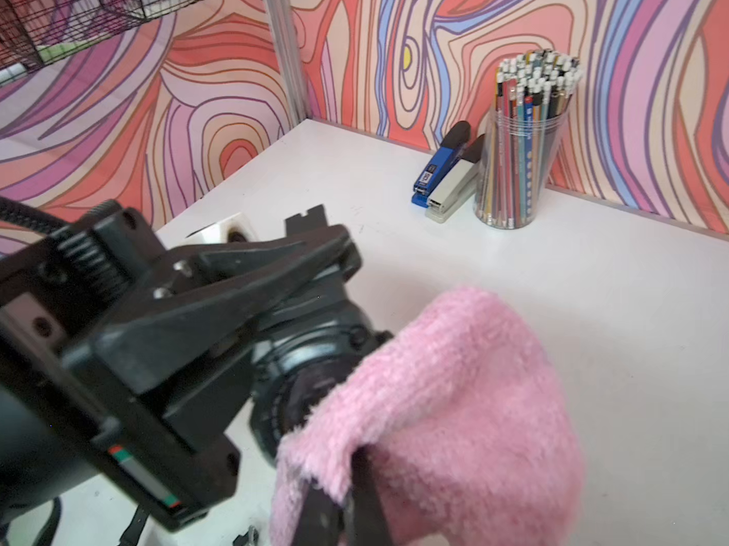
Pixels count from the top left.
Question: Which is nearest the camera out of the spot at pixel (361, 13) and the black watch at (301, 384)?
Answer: the black watch at (301, 384)

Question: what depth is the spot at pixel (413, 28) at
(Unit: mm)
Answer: about 545 mm

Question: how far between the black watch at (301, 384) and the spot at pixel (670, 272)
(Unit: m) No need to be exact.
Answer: about 0.50 m

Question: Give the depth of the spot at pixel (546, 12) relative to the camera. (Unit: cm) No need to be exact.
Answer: about 44 cm

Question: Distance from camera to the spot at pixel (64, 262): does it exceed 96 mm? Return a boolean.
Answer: true

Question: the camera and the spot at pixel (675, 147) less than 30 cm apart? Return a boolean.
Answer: false

